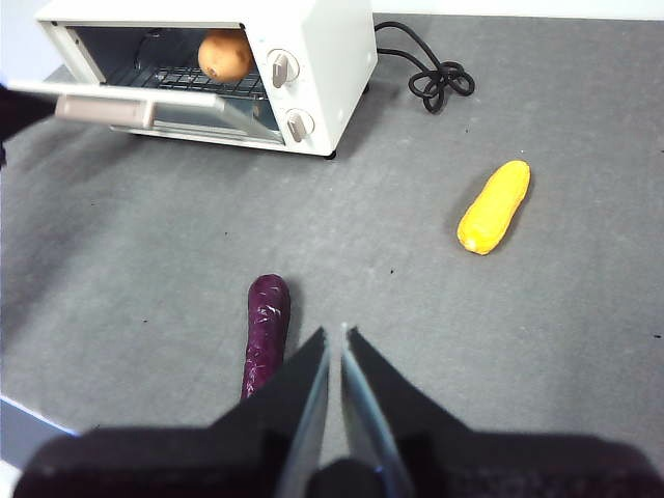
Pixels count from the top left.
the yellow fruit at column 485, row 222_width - 3.9 cm.
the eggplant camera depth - 46.6 cm.
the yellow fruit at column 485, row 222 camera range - 47.5 cm.
